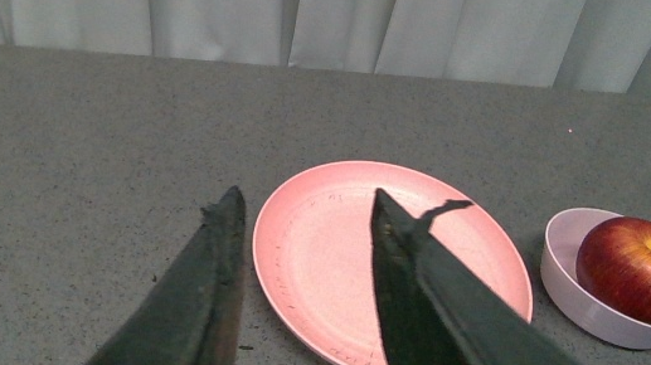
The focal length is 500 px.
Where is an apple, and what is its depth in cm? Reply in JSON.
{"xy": [617, 256], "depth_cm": 38.6}
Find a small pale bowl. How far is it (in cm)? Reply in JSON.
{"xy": [567, 229], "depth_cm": 45.7}
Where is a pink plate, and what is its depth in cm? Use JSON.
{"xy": [312, 224], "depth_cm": 46.5}
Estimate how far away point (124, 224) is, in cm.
46.4
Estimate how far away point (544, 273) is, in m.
0.421
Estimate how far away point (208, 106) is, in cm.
63.6
